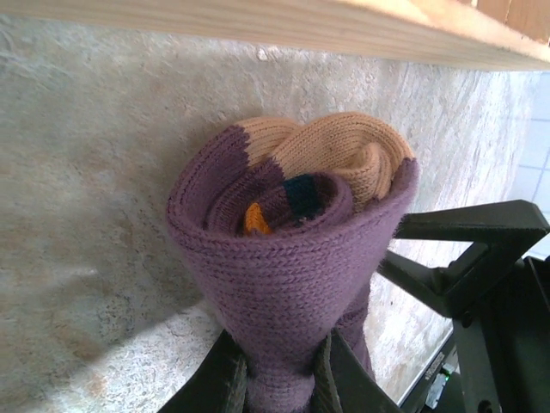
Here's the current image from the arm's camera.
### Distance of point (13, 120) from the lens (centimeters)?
Approximately 6.1 cm.

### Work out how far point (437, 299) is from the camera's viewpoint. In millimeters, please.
Approximately 161 mm.

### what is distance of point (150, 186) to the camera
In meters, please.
Approximately 0.084 m.

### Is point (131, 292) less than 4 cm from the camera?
No.

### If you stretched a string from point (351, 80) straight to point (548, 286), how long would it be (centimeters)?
Approximately 11.4 cm.

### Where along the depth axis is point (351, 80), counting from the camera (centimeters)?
Approximately 13.3 cm.

